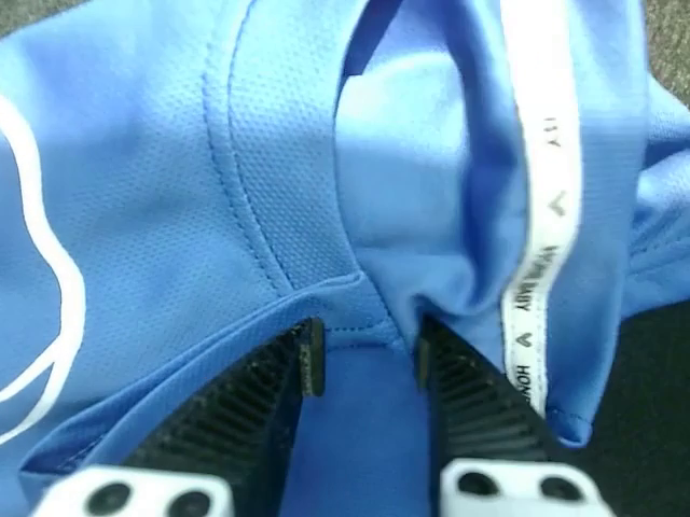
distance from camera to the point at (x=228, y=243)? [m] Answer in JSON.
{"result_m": 0.121}
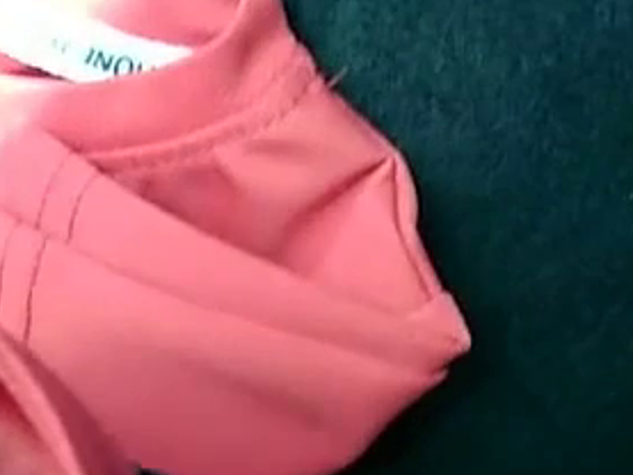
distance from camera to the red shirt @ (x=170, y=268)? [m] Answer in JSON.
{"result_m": 0.170}
